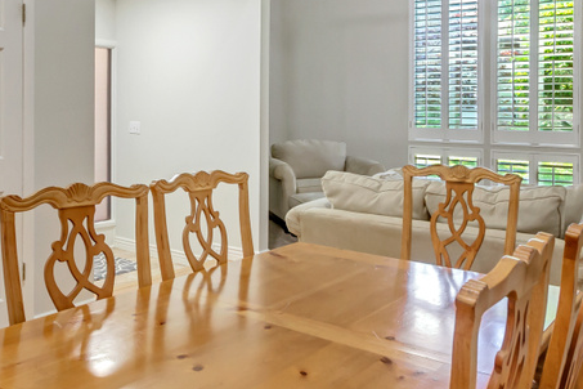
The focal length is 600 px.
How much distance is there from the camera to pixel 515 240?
2.68 m

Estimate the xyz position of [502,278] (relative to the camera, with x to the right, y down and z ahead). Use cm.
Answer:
(29, 11, 88)

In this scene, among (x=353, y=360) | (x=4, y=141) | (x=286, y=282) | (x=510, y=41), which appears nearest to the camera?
(x=353, y=360)

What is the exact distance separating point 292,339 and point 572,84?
521 centimetres

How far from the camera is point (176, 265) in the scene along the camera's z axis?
4.90m

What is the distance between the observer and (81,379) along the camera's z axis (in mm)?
1258

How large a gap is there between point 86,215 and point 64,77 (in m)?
1.71

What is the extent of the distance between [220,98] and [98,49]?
150 centimetres

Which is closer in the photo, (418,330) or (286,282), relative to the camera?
(418,330)

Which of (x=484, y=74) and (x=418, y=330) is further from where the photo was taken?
(x=484, y=74)

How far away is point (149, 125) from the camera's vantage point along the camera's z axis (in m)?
5.36

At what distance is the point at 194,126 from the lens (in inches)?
198

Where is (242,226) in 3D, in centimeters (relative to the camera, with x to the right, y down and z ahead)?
(-19, 11, 234)

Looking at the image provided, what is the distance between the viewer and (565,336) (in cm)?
119

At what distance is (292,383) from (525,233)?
2114mm

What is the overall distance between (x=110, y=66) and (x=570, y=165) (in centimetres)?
445

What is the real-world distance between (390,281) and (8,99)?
2.17 meters

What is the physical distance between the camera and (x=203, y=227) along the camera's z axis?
531 cm

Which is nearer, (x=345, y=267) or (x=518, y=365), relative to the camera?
(x=518, y=365)

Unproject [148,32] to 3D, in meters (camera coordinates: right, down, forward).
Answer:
(-1.30, -1.47, 5.22)

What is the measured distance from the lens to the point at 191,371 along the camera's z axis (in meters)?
1.30

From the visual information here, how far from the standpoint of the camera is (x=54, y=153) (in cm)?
324

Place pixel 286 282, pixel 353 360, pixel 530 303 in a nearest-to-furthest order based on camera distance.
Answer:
pixel 530 303
pixel 353 360
pixel 286 282
